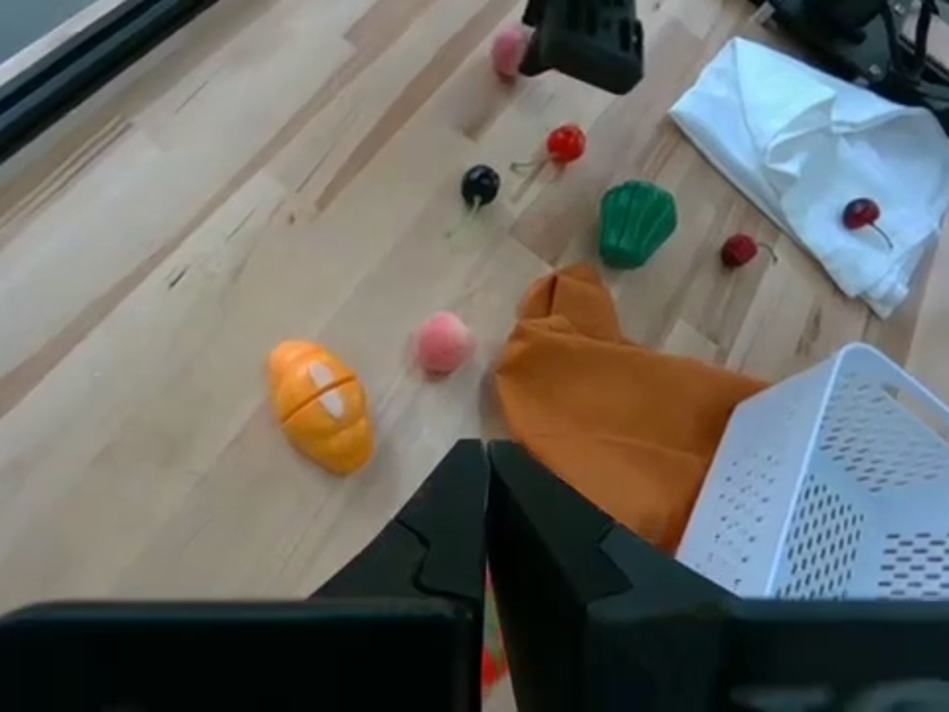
Edge to edge, how wide is the green pepper? Use a full sentence.
=> From the image, the width of the green pepper is estimated at 46 mm.
How far off is the green pepper from whoever took this picture? Use a full sentence.
=> The distance between the lens and the green pepper is 401 mm.
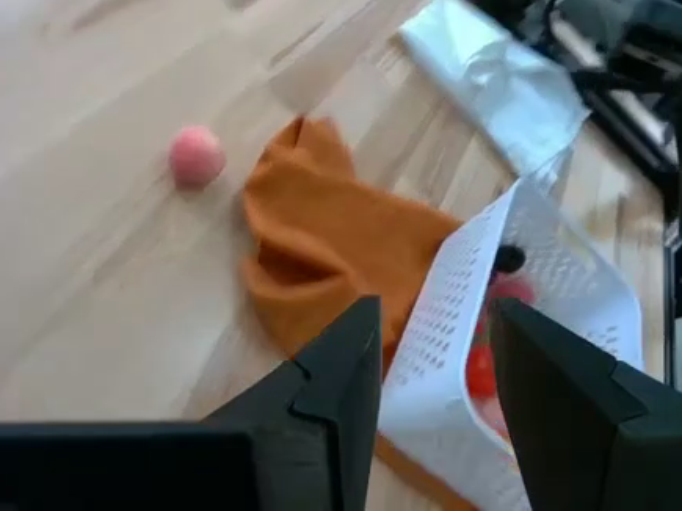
Edge to edge, how wide is the pale pink round fruit located at column 195, row 152? Use a full sentence.
=> From the image, the width of the pale pink round fruit located at column 195, row 152 is estimated at 31 mm.
How far off is the pale pink round fruit located at column 195, row 152 from whoever took this picture? Use a full sentence.
=> The distance between the lens and the pale pink round fruit located at column 195, row 152 is 294 mm.
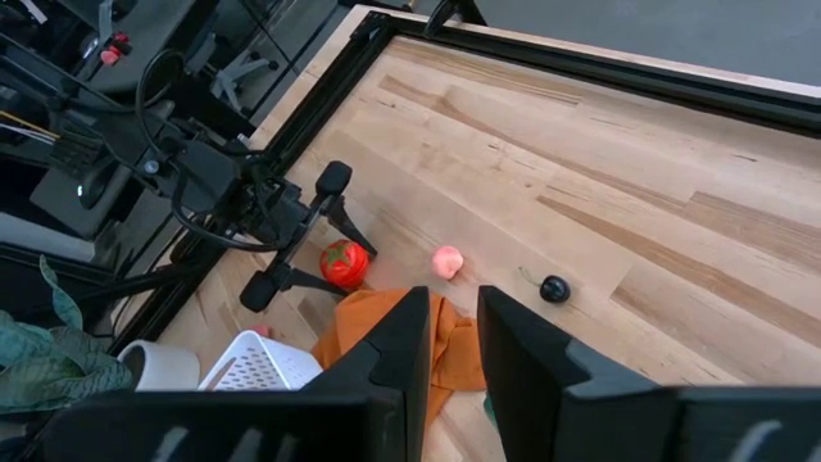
Edge to edge, how wide is the red tomato? Use a full sentence.
=> From the image, the width of the red tomato is estimated at 52 mm.
How far off is the red tomato from whoever took this picture? Use a full sentence.
=> The distance between the lens and the red tomato is 467 mm.
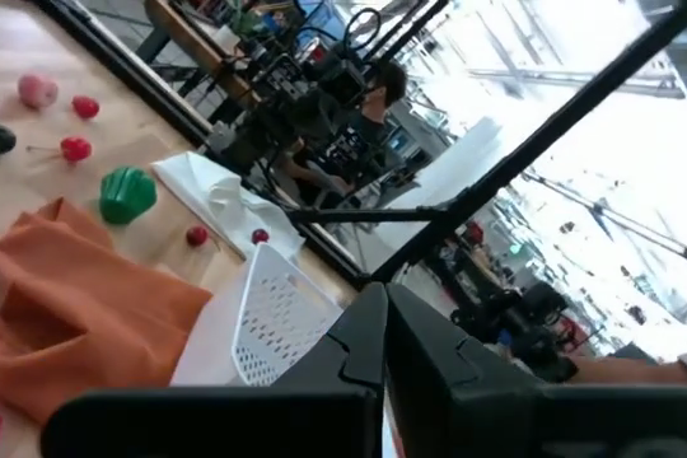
How far off is the green pepper from whoever took this picture? Use a full sentence.
=> The distance between the lens and the green pepper is 382 mm.
